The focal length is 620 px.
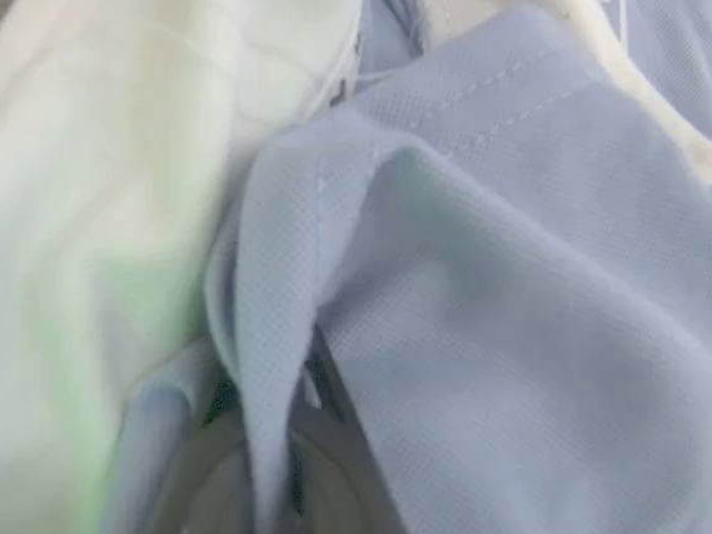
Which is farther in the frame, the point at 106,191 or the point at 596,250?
the point at 596,250

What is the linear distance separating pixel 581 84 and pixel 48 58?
0.09 m

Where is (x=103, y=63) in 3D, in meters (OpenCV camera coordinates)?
(-0.036, -0.030, 0.085)

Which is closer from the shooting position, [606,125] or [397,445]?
[397,445]

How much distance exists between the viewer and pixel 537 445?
0.10m

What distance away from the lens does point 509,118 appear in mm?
107

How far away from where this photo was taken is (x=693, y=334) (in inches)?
4.50

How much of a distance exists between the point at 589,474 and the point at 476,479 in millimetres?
22

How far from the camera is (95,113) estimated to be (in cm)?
8.4

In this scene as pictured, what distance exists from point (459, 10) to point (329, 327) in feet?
0.25

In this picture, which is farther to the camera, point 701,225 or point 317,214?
point 701,225

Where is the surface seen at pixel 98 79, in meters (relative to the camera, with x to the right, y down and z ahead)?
(-0.037, -0.027, 0.084)

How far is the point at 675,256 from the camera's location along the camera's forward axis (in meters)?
0.12

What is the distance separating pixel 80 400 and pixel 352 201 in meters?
0.05

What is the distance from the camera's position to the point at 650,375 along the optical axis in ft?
0.34

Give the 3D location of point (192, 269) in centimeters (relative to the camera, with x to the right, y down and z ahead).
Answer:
(-2.3, 0.0, 8.6)

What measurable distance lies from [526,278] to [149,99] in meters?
0.06

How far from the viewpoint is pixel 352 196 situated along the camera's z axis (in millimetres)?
88

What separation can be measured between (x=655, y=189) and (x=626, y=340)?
2.9 cm

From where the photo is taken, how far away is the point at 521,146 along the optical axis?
0.352 feet

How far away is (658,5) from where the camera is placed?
190mm
